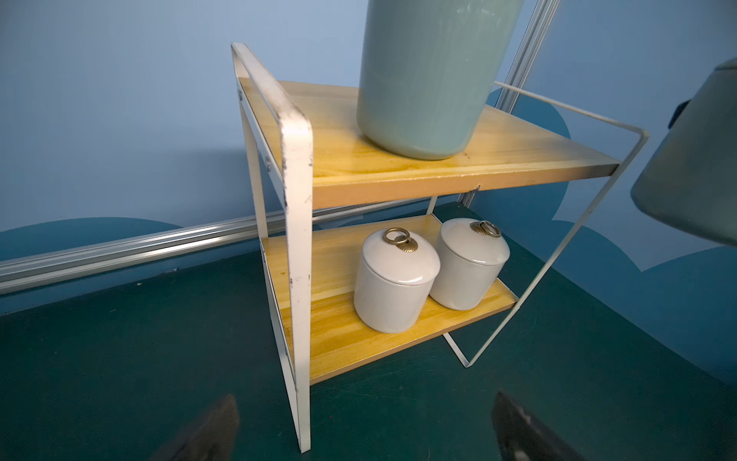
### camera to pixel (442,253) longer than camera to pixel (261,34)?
nope

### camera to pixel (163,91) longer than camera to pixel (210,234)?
nope

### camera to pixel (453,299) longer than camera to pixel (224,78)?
nope

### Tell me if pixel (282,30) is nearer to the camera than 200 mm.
nope

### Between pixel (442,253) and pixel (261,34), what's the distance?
around 384 mm

